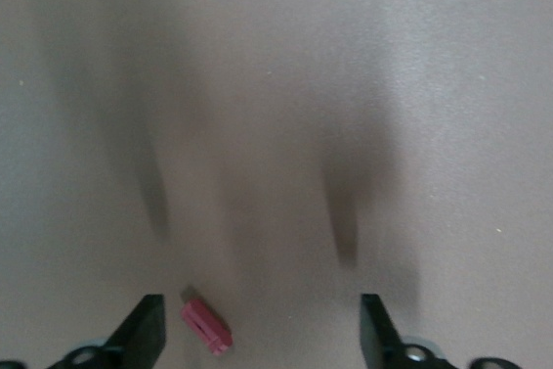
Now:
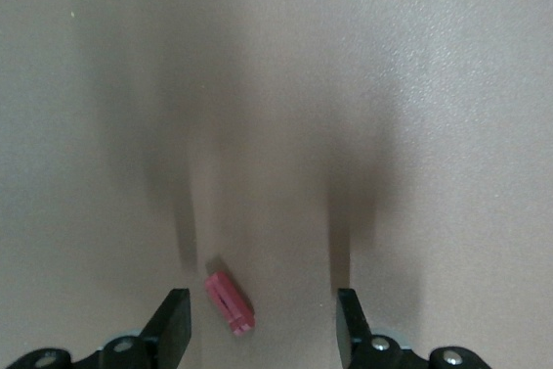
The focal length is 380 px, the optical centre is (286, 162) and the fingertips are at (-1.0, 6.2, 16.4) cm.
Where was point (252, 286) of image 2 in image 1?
[227, 306]
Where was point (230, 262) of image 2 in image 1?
[202, 289]
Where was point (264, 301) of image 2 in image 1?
[240, 318]
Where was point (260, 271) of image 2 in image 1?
[234, 288]
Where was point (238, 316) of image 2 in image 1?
[215, 338]
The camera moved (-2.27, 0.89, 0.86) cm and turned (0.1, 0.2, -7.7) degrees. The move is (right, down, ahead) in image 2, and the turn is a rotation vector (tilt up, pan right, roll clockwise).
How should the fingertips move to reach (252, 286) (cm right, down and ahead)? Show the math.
Match in image 1: (227, 306)
Lens distortion: small
Corrected for the turn = (227, 306) rotated by (-0.1, -0.2, 7.7) degrees = (207, 298)
Parallax in x = 207 - 252 = -45 px
Pixels from centre = 207 - 286 = -79 px
Depth = (focal length * move right - pixels from centre * move ahead) / parallax = (380 * (-2.27) - (-79) * 0.86) / (-45) = (-862.6 - (-67.94)) / (-45) = -794.66 / (-45) = 17.7 cm
Right of the camera = (x - centre x) * depth / focal length = (252 - 286) * 17.7 / 380 = -1.6 cm
Down from the camera = (y - centre y) * depth / focal length = (286 - 162) * 17.7 / 380 = 5.8 cm
From the fingertips = (right, down, depth) - fingertips = (-1.6, 5.8, 17.7) - (-1.0, 6.2, 16.4) = (-0.6, -0.4, 1.3) cm
Would closing now pinch that exact spot? maybe
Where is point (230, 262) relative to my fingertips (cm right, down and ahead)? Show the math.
Match in image 1: (202, 289)
Lens distortion: small
Corrected for the turn = (202, 289) rotated by (-0.1, -0.2, 7.7) degrees = (184, 277)
Parallax in x = 184 - 230 = -46 px
Pixels from centre = 184 - 286 = -102 px
Depth = (focal length * move right - pixels from centre * move ahead) / parallax = (380 * (-2.27) - (-102) * 0.86) / (-46) = (-862.6 - (-87.72)) / (-46) = -774.88 / (-46) = 16.8 cm
Right of the camera = (x - centre x) * depth / focal length = (230 - 286) * 16.8 / 380 = -2.5 cm
Down from the camera = (y - centre y) * depth / focal length = (262 - 162) * 16.8 / 380 = 4.4 cm
From the fingertips = (right, down, depth) - fingertips = (-2.5, 4.4, 16.8) - (-1.0, 6.2, 16.4) = (-1.5, -1.8, 0.4) cm
Would closing now pinch that exact spot? maybe
